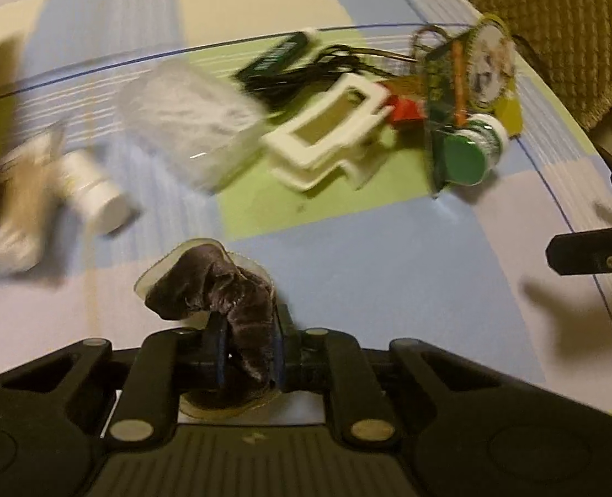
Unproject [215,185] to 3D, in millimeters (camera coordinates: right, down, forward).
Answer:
(-50, -35, 224)

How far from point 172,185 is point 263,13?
19.6 cm

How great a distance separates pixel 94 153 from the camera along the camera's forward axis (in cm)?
22.8

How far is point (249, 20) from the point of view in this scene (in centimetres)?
30.7

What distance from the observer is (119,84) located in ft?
0.850

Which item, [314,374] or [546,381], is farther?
[546,381]

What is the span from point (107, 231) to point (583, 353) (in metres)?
0.285

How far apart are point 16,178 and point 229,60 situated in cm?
17.8

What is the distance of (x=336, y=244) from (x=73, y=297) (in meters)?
0.141

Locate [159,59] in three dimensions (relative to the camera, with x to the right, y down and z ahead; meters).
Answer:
(-0.109, -0.144, 0.275)

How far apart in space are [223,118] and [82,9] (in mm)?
238

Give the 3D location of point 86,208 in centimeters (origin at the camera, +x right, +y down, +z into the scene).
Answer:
(-11.0, -1.9, 18.6)

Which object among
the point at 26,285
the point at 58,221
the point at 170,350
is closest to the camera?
the point at 170,350

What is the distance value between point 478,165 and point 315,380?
164 millimetres

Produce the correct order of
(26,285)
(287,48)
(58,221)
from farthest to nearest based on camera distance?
(287,48)
(58,221)
(26,285)

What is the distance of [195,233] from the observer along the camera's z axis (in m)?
0.212

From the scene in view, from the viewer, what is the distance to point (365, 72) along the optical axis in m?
0.293

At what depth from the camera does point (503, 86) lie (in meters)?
0.250

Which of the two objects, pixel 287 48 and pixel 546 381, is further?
pixel 287 48

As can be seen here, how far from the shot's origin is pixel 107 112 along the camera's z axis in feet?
0.805

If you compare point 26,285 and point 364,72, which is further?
point 364,72

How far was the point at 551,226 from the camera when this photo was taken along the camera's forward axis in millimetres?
245

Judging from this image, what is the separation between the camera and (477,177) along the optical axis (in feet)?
0.714
